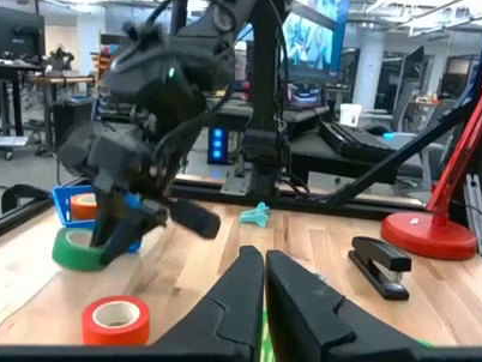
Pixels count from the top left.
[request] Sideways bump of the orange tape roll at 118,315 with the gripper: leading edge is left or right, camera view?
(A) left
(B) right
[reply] A
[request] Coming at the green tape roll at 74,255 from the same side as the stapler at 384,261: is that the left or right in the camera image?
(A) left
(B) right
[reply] B
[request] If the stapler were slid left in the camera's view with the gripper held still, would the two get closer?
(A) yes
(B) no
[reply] A
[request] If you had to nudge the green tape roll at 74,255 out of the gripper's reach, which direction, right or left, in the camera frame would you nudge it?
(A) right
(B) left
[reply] B
